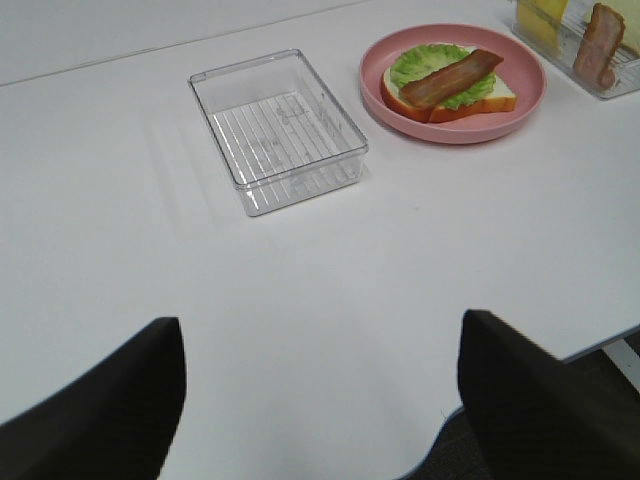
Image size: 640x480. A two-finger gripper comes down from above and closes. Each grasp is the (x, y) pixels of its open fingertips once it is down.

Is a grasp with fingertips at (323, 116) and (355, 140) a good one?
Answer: No

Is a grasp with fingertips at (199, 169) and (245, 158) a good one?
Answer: Yes

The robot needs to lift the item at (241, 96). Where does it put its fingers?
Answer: [[305, 114], [344, 103]]

